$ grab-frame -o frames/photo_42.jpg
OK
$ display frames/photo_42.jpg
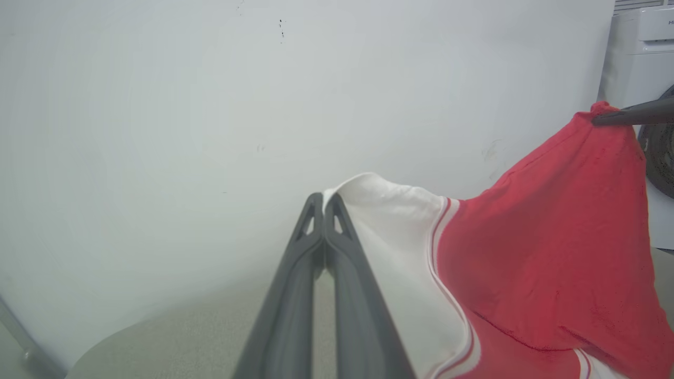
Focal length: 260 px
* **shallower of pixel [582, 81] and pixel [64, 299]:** Pixel [64, 299]
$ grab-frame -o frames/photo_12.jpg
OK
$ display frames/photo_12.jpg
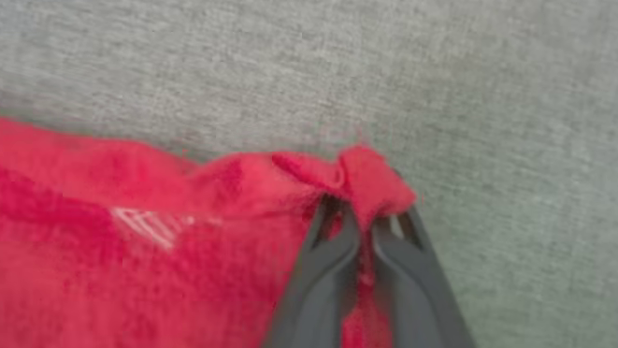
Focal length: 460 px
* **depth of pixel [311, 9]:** 115 millimetres
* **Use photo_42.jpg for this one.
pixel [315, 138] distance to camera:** 647 millimetres
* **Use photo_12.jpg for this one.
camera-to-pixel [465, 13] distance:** 115 millimetres
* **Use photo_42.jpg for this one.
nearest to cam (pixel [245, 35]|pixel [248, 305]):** Pixel [248, 305]
